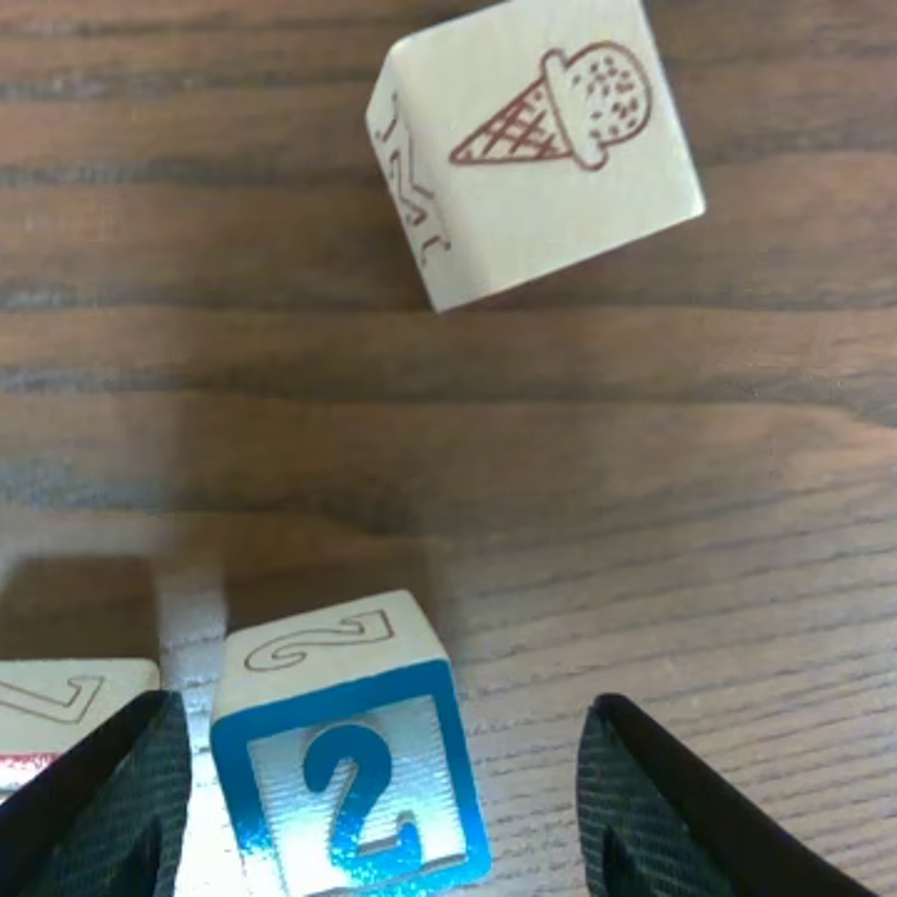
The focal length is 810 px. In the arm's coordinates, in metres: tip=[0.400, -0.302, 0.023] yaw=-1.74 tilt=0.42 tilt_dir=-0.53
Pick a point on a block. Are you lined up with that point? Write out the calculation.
Block: at (340, 756)
Where the gripper would land: (370, 735)
Error right in the image: about -0.004 m
Error up in the image: about -0.002 m
Image right, in the arm's axes = (cos(yaw), sin(yaw)) = (cos(-1.74), sin(-1.74)) = (-0.168, -0.986)
Image up, in the arm's axes = (-sin(yaw), cos(yaw)) = (0.986, -0.168)
Move = error right * image right + error up * image up = -0.004 * (-0.168, -0.986) + (-0.002) * (0.986, -0.168) = (-0.001, 0.004) m
Target = tip + move = (0.400, -0.302) + (-0.001, 0.004) = (0.399, -0.298) m
Length of the move = sqrt((-0.001)^2 + 0.004^2) = 0.004 m
Lined up (within 0.02 m)? 0.004 < 0.02, so yes
